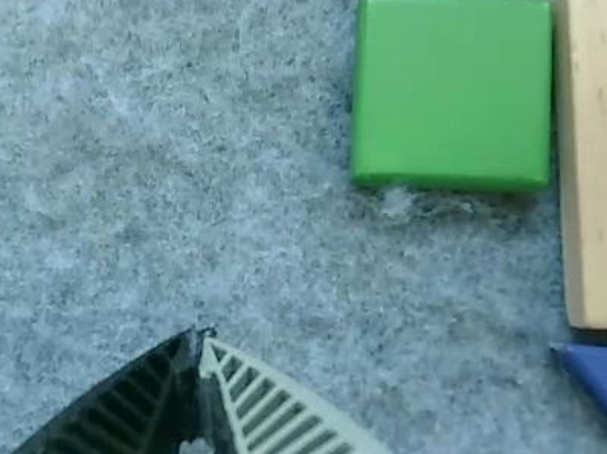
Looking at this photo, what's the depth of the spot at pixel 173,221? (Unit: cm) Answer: 13.2 centimeters.
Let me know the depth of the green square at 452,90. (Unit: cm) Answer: 12.8 centimeters.
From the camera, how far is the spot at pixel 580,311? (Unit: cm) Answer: 12.7 centimeters.
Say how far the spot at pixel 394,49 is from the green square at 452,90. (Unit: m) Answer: 0.013 meters.
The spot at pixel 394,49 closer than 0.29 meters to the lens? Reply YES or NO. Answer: YES.
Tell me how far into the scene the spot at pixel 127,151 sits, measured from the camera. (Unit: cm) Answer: 13.3 centimeters.
